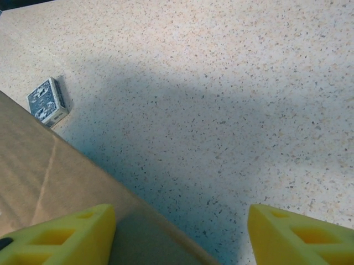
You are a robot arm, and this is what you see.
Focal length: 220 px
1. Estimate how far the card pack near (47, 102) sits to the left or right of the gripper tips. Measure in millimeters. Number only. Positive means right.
-233
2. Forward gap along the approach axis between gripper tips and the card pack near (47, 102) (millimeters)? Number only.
295
